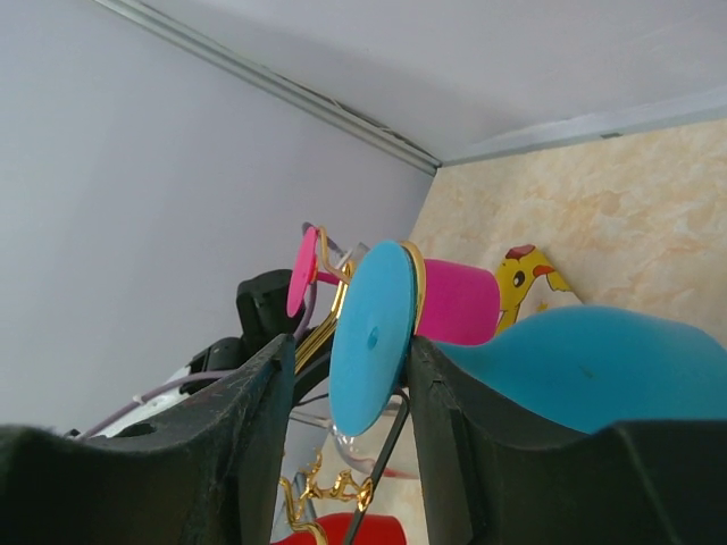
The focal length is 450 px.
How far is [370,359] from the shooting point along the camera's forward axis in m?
0.166

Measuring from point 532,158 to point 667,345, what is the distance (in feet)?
1.588

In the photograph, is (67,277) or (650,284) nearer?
(650,284)

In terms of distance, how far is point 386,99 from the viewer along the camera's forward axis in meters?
0.751

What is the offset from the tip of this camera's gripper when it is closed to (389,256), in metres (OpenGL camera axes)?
(0.014, 0.028, -0.029)

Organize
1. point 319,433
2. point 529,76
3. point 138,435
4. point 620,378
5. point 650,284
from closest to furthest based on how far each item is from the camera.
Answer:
point 138,435, point 620,378, point 650,284, point 529,76, point 319,433

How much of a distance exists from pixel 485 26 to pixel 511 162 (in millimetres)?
241

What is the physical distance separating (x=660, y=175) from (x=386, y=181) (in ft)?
1.884

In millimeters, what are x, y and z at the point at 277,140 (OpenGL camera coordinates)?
(-165, 263, -857)

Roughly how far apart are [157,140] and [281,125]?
0.225 metres

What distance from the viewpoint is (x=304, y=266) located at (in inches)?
13.89

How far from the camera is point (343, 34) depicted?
0.593 metres

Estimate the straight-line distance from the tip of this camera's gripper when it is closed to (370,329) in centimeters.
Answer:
2.7

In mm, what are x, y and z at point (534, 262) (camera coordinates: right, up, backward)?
(190, 15, -493)

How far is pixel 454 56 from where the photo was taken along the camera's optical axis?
536mm

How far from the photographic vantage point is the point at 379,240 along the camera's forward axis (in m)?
0.950

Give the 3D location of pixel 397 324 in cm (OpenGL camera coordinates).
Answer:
(1.2, -1.7, -15.5)

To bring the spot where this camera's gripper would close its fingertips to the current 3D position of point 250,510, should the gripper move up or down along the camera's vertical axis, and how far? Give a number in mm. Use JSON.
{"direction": "down", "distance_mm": 23}

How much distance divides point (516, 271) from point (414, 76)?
1.066 feet

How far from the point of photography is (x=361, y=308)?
189 millimetres

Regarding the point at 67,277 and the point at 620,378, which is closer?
the point at 620,378

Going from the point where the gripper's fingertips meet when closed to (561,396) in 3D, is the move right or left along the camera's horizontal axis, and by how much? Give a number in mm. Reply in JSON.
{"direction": "right", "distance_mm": 79}

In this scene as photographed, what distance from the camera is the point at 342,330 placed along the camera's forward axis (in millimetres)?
202

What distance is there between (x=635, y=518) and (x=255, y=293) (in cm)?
44.6

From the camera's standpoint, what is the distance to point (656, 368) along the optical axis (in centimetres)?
17.5

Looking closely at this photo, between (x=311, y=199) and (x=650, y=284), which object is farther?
(x=311, y=199)

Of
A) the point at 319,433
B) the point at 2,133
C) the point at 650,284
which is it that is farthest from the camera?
the point at 319,433
